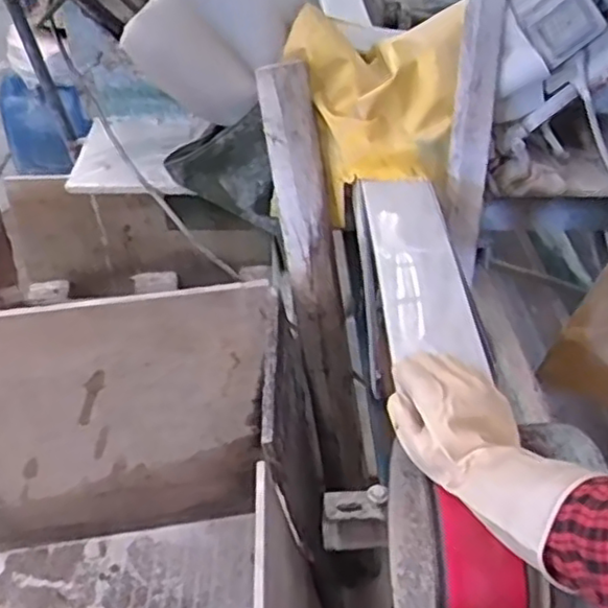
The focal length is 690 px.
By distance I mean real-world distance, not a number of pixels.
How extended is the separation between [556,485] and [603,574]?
0.074 metres

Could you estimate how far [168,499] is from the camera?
1403 mm

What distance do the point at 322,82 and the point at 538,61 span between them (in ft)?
1.072

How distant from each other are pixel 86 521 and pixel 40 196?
2.733ft

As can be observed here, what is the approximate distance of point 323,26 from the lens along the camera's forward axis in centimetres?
104.7

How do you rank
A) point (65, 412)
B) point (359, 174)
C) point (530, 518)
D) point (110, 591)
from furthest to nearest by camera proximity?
point (110, 591) > point (65, 412) > point (359, 174) > point (530, 518)

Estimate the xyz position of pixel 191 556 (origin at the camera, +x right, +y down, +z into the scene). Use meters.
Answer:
(-0.220, 0.494, 1.381)

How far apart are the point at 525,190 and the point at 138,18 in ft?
2.193

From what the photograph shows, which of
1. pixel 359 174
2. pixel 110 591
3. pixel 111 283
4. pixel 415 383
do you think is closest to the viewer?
pixel 415 383

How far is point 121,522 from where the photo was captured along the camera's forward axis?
1406 mm

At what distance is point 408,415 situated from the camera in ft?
2.169

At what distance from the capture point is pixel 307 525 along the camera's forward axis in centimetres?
107.5

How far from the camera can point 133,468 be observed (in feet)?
4.273

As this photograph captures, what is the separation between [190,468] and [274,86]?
738mm

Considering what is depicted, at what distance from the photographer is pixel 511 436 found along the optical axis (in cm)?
64.5

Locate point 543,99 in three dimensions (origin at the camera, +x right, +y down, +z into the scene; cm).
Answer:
(38.4, -32.7, 109.0)

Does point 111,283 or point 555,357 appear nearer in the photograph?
point 555,357

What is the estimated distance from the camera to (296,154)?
3.389 ft

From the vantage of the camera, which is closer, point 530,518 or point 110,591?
point 530,518

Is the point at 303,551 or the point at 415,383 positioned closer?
the point at 415,383

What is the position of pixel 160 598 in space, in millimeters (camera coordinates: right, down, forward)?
(-269, 551, 1326)

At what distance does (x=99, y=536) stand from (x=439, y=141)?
100.4 centimetres

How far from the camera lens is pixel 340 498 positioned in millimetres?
970
